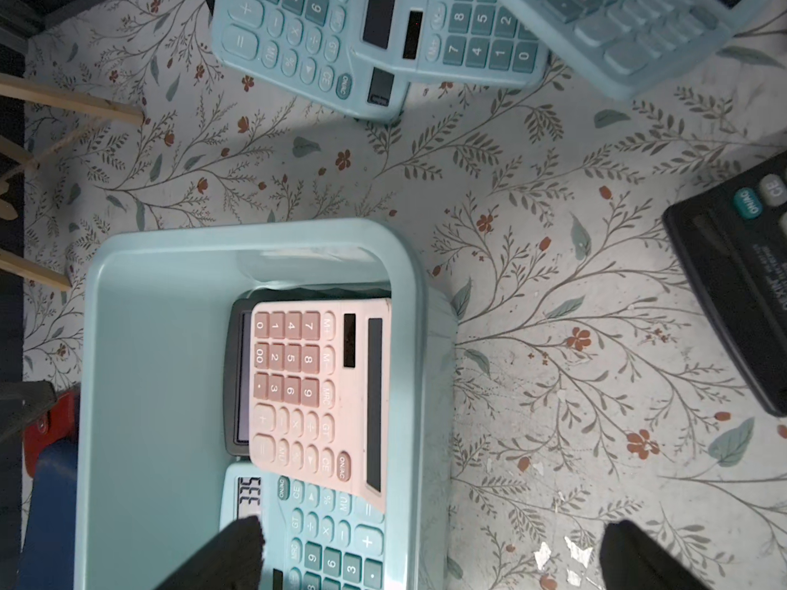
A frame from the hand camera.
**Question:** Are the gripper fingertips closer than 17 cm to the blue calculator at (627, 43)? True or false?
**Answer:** false

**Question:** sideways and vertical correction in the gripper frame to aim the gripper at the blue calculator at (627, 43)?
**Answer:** right 9.9 cm and up 12.5 cm

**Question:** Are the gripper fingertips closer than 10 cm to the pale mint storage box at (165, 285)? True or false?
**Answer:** false

